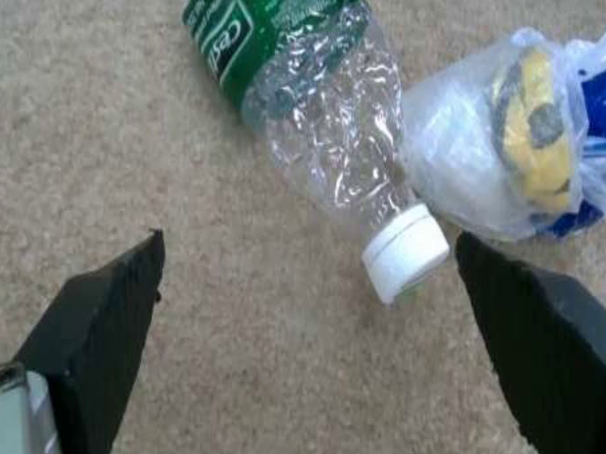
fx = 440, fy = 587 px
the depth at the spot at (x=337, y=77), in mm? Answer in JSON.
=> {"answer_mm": 198}
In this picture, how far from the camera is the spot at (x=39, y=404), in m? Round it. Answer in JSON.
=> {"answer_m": 0.07}
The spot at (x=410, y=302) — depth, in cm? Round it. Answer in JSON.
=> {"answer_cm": 21}
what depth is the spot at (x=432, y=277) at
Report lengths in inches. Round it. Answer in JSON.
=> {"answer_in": 9}
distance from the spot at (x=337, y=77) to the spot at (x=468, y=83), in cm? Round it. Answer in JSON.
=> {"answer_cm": 6}
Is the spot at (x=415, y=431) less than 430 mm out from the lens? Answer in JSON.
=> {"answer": true}
